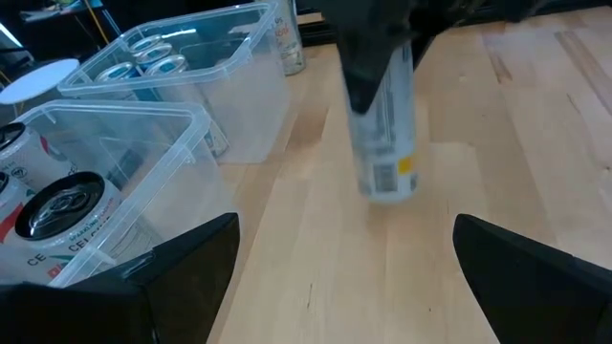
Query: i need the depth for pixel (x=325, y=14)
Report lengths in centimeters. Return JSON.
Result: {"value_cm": 16.2}
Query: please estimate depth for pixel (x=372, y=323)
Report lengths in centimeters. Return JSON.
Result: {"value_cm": 25.2}
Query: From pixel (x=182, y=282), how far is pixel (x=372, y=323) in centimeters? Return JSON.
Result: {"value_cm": 22.0}
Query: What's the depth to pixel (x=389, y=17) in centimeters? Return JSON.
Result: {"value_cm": 15.8}
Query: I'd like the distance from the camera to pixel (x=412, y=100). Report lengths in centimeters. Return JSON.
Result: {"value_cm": 25.7}
